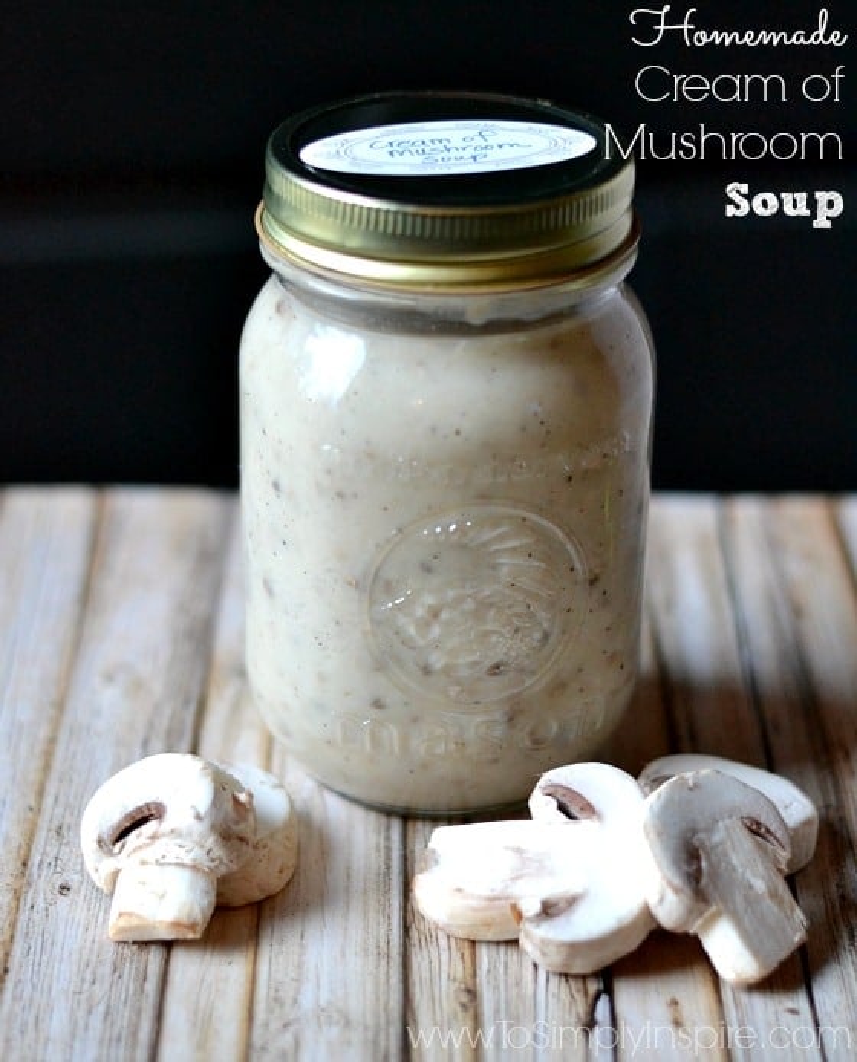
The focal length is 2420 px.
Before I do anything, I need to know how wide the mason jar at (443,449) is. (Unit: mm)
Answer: Around 76mm
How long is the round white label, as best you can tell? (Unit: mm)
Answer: Around 57mm
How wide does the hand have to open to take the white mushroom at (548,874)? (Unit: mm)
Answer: Around 44mm
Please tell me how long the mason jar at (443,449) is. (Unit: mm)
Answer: Around 137mm
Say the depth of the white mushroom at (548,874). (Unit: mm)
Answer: Around 455mm
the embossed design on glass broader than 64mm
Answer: No
